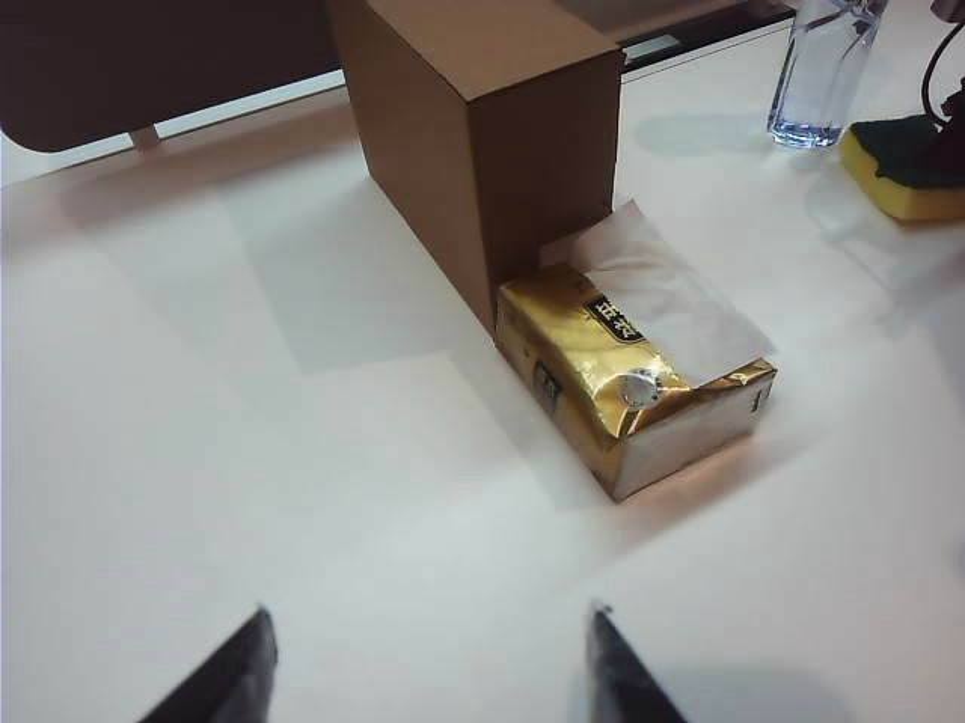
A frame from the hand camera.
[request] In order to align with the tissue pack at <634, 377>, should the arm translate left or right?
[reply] Right, that's it.
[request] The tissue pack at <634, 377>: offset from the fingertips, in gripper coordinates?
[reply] You'd move 7.8 cm right, 9.6 cm down and 23.8 cm forward.
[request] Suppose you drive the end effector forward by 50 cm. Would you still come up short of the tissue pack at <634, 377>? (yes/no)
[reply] No
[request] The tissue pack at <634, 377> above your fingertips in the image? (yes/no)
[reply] Yes.
